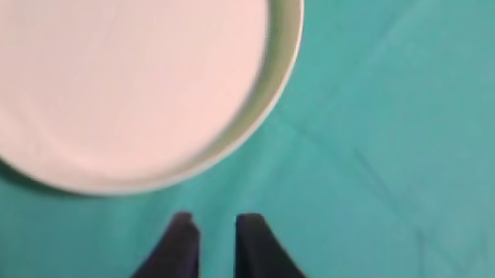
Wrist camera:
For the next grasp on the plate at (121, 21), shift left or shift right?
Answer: left
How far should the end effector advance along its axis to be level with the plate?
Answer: approximately 19.7 centimeters
